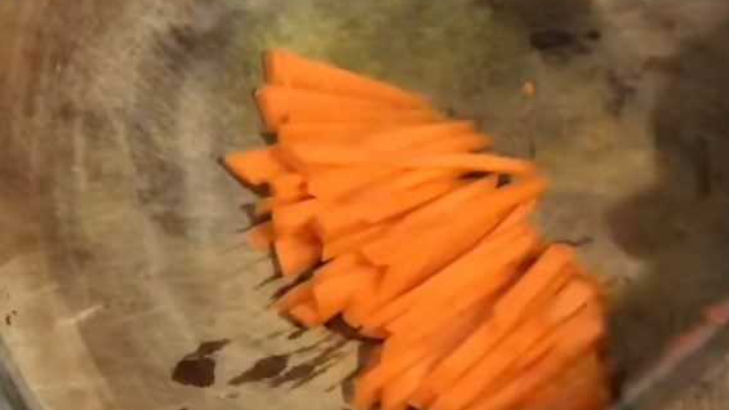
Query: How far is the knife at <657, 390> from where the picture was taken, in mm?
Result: 564 mm
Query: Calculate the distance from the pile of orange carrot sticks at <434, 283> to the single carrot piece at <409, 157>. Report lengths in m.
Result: 0.041 m
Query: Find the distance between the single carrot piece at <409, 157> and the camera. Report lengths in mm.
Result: 576 mm
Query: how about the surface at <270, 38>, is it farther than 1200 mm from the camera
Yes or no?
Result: No
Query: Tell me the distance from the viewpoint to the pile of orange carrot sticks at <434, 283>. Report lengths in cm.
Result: 56.1 cm
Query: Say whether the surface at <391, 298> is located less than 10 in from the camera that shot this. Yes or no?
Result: No
